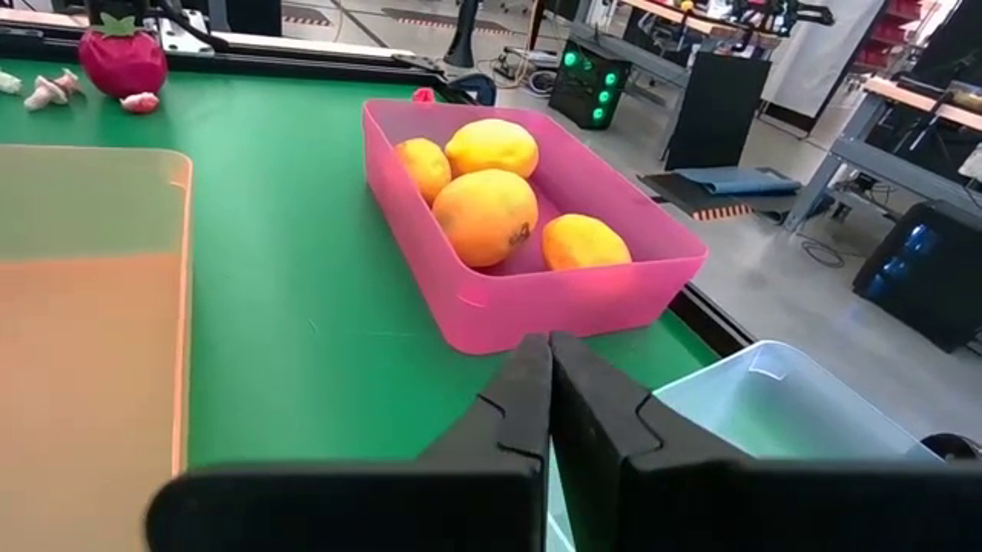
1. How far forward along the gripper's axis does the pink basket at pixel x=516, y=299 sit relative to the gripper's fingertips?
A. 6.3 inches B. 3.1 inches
A
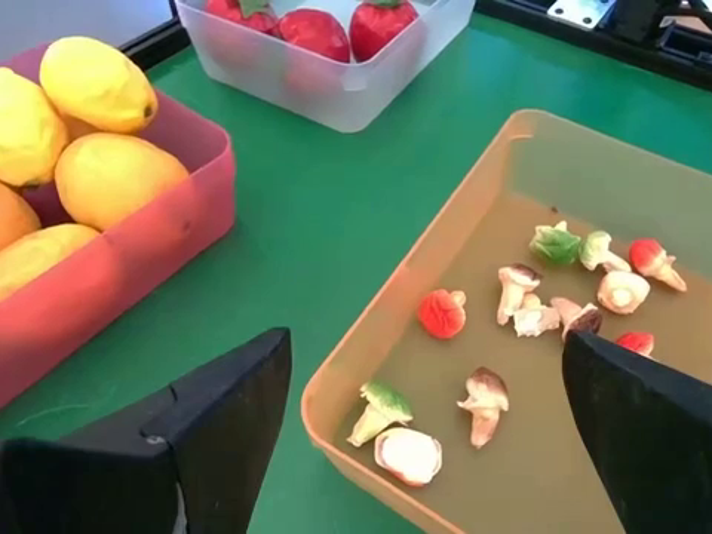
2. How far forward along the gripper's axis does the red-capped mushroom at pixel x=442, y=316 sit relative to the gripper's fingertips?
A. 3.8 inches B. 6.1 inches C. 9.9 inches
B
